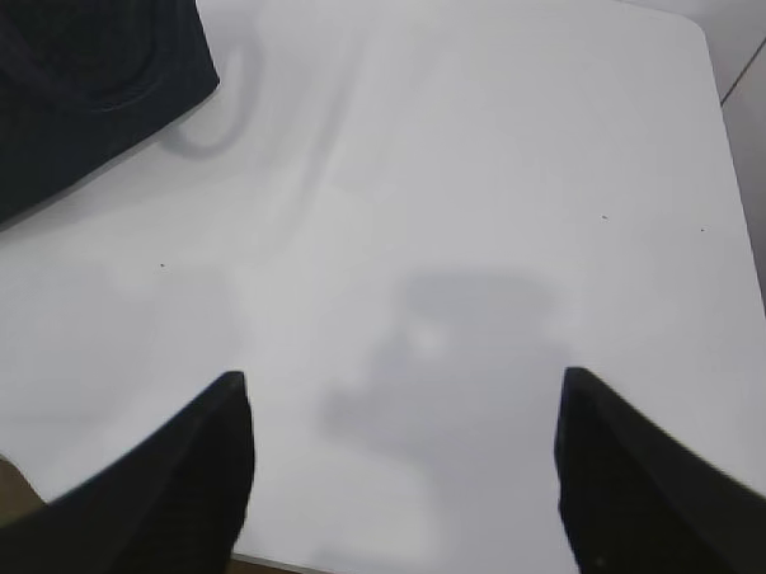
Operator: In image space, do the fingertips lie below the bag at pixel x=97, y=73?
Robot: yes
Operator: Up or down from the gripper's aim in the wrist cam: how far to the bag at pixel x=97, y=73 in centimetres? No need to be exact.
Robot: up: 3 cm
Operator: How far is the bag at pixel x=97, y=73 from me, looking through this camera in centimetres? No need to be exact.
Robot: about 34 cm
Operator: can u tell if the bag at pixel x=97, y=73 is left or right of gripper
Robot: left
